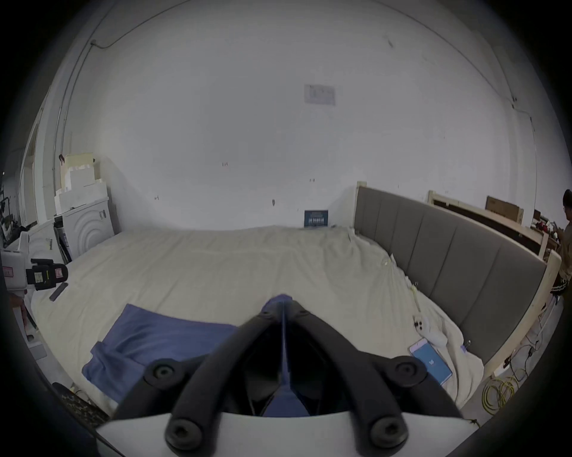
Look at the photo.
Checking: how far is the spot at (286, 235) from my camera right now in cm? Digits only.
=> 102.9
Need depth of the spot at (137, 239) from the camera. Report lengths in cm. Digits only.
=> 92.7
Give me the range from the camera to the spot at (318, 165). Report lengths in cm. Digits only.
=> 111.4
